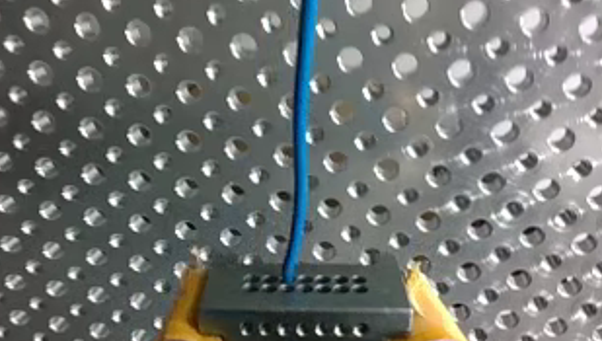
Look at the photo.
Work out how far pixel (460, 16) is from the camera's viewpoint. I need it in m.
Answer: 0.209 m
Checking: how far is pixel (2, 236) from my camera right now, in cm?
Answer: 26.3 cm
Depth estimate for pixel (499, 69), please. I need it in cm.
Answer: 21.3 cm
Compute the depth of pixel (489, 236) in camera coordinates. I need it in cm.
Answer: 23.5 cm
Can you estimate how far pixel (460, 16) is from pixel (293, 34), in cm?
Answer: 5.9 cm
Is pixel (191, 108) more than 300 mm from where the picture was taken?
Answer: no
